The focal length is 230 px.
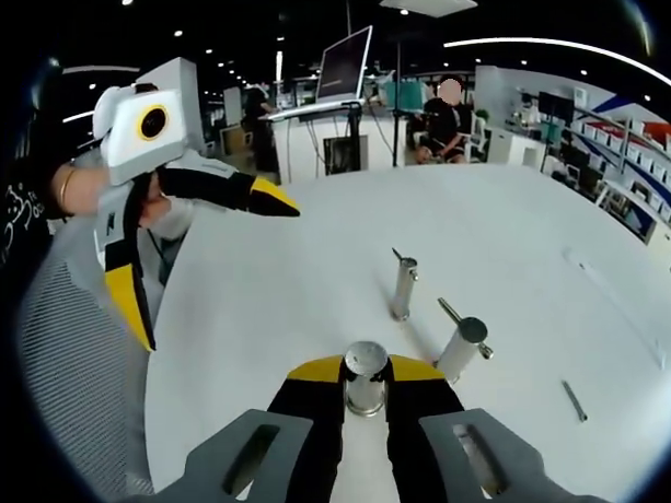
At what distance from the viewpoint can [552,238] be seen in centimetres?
27.5

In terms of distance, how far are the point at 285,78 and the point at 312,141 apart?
2928 millimetres

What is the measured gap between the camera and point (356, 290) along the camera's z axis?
0.233m

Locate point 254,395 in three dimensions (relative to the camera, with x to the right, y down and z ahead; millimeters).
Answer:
(-65, 110, 147)

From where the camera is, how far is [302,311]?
21.5 centimetres

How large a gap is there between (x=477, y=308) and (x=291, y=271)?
0.205 m

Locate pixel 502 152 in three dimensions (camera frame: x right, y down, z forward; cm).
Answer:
(221.0, -135.3, 231.6)

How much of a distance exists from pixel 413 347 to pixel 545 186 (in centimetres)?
75.9

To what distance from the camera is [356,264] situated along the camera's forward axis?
26.6cm

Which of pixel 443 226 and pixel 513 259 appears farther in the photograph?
pixel 443 226

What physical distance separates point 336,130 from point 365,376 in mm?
1948

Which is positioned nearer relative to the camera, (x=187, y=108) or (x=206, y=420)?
(x=206, y=420)

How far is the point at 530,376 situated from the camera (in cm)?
12.3

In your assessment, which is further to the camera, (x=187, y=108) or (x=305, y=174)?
(x=187, y=108)

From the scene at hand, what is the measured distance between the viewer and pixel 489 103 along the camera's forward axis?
10.897 ft

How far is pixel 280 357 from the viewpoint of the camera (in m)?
0.176

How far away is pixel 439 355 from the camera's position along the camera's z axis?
16.2 centimetres
